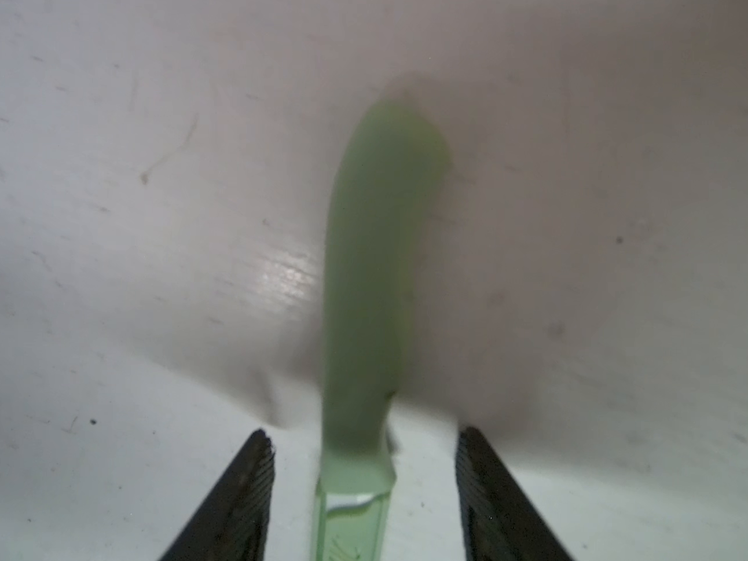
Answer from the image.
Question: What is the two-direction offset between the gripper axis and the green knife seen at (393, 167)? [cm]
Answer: 0.6 centimeters right, 6.5 centimeters up.

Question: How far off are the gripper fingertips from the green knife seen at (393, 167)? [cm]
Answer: 6.5 centimeters.

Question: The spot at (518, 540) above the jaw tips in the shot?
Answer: No.

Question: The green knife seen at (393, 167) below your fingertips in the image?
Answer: No.

